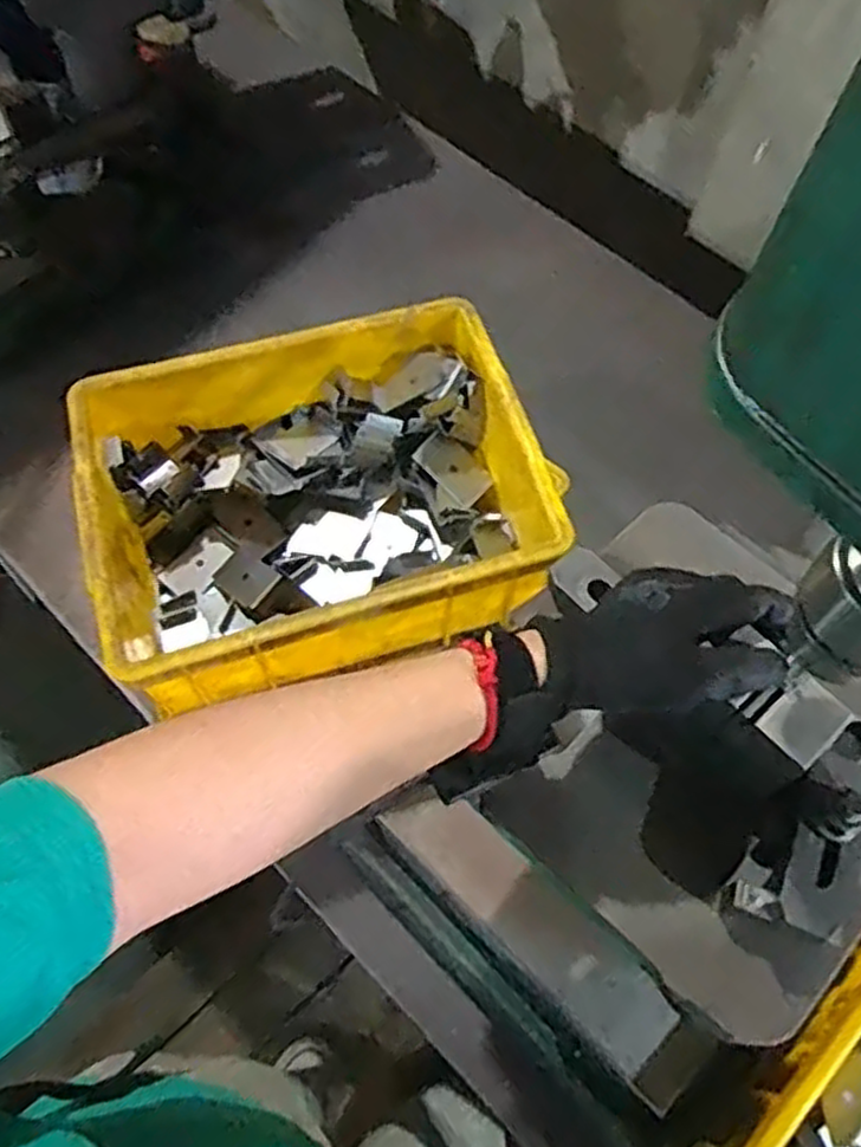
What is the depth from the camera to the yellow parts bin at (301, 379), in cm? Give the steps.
Edge pixels: (83, 577), (564, 471)
Actual span across the line of sight ≈ 39.3 cm
Apparent span = √((564 − 83)² + (577 − 471)²) = 493 px
Focal length ≈ 870 px
Distance = focal length × actual span / apparent span = 870 × 39.3 / 493 = 69.4 cm
